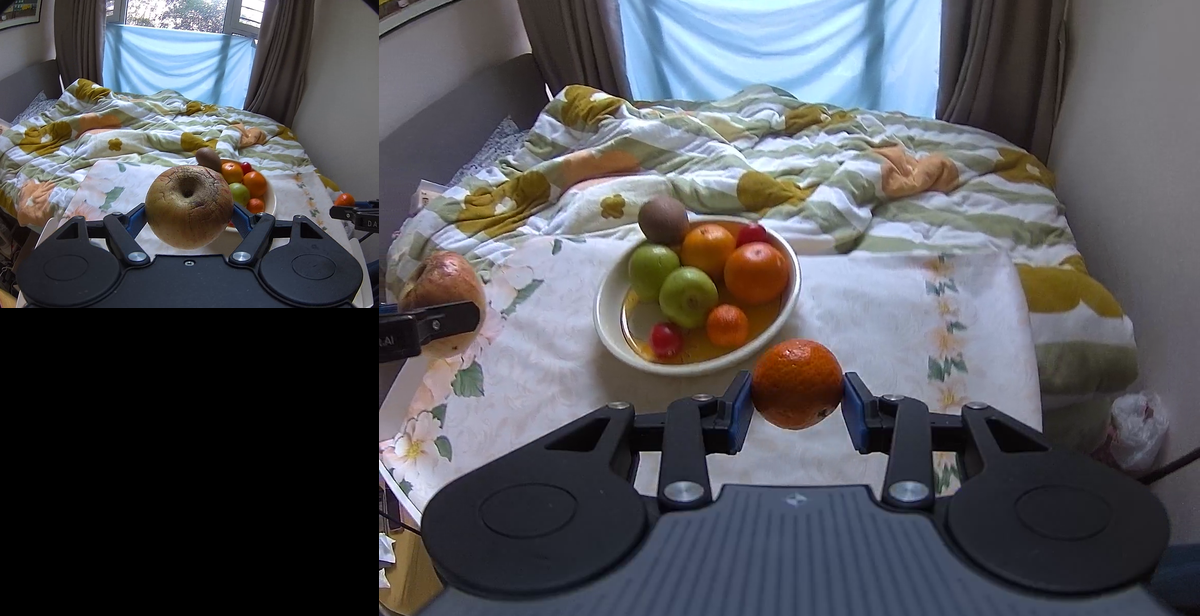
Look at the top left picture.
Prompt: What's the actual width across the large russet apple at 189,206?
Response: approx. 2.6 inches

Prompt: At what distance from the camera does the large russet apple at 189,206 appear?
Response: approx. 4.6 inches

